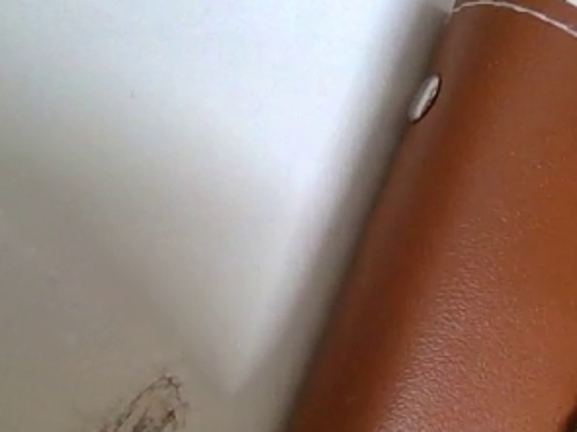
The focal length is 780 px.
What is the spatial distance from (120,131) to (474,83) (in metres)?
0.043

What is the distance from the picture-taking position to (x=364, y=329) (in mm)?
92

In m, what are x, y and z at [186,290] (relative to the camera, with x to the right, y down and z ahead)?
(-0.011, 0.008, 0.086)

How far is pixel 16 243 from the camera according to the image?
7.4 cm

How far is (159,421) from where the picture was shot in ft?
0.282

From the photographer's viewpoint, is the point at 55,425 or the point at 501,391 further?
the point at 501,391

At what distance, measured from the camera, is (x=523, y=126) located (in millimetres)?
95

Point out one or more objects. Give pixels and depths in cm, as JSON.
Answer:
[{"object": "card holder", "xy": [538, 305], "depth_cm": 10.0}]

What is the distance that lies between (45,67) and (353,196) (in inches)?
1.64

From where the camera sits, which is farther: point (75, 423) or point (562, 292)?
point (562, 292)

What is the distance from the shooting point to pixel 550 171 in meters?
0.098

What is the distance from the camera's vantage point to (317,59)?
3.70 inches

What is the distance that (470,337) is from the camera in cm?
9.4

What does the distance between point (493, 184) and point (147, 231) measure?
0.042 metres

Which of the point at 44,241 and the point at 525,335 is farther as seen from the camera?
the point at 525,335

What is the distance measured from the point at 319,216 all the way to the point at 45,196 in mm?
35

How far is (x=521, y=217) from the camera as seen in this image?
0.317 feet

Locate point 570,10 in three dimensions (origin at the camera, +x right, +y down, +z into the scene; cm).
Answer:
(3.5, -2.6, 9.7)
